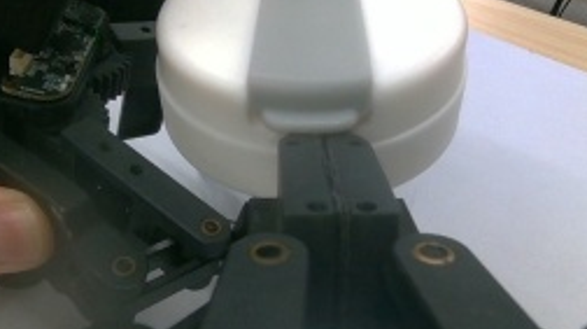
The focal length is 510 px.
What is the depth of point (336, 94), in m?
0.092
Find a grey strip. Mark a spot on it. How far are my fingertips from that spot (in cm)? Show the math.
Where the fingertips would meet: pixel (314, 169), depth ~ 11.2 cm
Grey strip: pixel (310, 24), depth ~ 10.7 cm
Forward = object depth - fingertip depth = 10.7 - 11.2 = -0.5 cm
Right of the fingertips ~ -0.1 cm
Down from the fingertips ~ -3.1 cm
Straight-line distance = sqrt(forward**2 + right**2 + down**2) = sqrt((-0.5)**2 + (-0.1)**2 + (-3.1)**2) = 3.1 cm
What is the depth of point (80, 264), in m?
0.098
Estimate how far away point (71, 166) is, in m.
0.115
